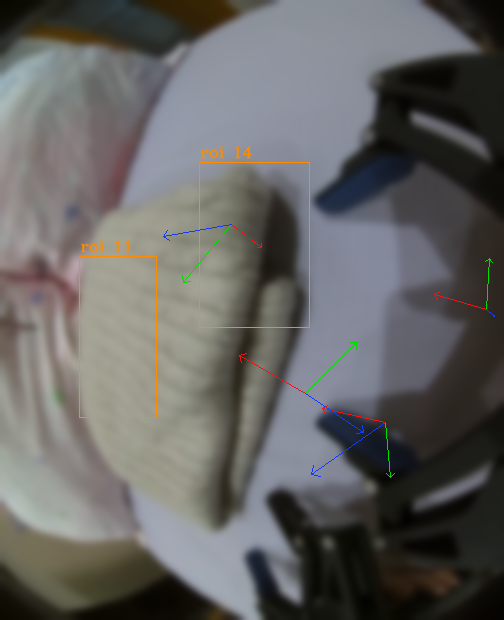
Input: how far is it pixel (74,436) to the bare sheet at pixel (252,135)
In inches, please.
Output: Approximately 16.3 in.
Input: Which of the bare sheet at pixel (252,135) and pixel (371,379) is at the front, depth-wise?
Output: Pixel (371,379).
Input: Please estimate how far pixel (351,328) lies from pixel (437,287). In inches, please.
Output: Approximately 1.8 in.
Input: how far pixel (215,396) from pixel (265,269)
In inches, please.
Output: Approximately 2.9 in.
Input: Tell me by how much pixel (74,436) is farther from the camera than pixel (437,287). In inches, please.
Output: Approximately 5.8 in.
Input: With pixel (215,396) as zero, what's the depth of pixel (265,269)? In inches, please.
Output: Approximately 0.9 in.
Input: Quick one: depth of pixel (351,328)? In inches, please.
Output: Approximately 4.1 in.
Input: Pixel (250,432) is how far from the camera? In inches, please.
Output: Approximately 4.8 in.
